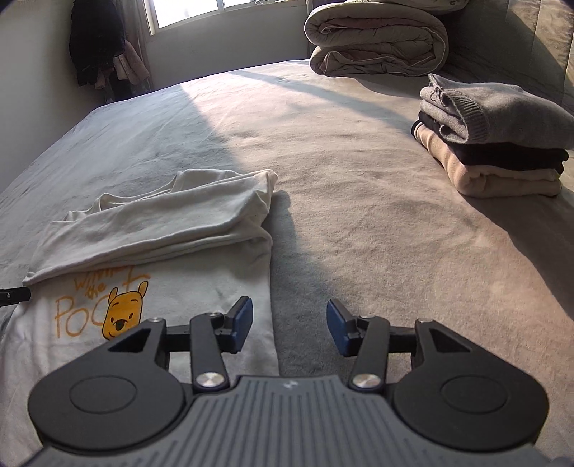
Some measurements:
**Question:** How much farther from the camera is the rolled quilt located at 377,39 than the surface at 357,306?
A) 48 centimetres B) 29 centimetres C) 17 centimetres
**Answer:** A

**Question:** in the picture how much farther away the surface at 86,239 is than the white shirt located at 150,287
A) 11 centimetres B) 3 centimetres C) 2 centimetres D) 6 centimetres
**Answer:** D

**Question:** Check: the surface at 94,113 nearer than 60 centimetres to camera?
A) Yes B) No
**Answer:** B

